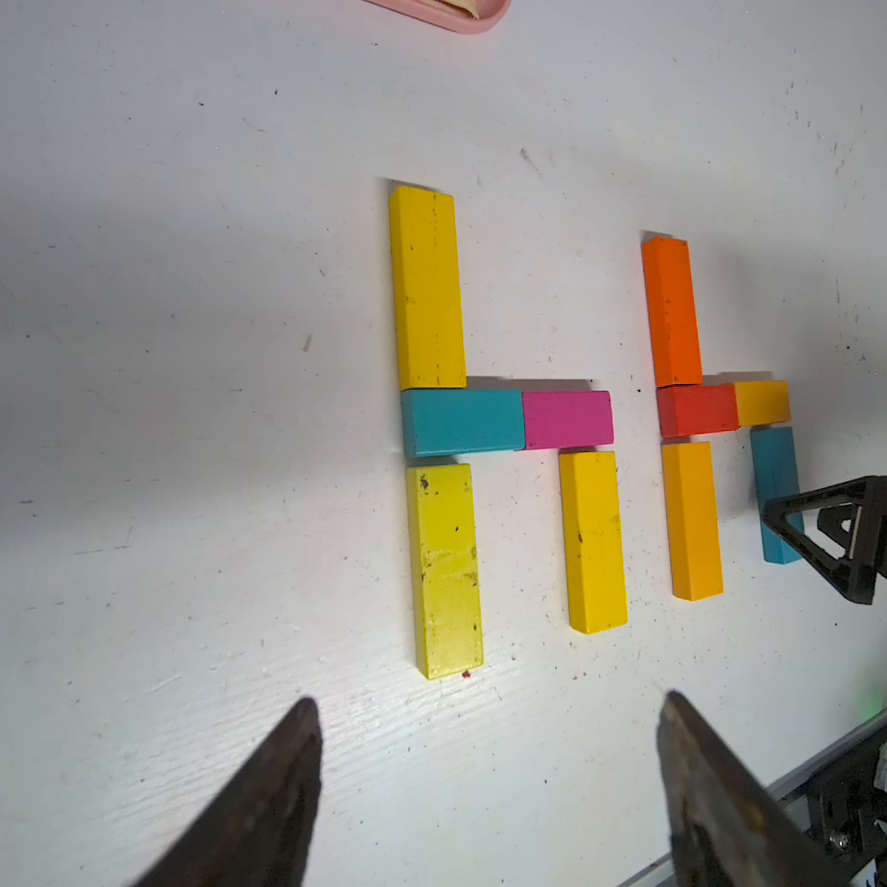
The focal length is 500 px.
**Question:** you're the gripper. is the short amber block @ (763, 400) less than 0.18 metres from your fingertips?
**Answer:** no

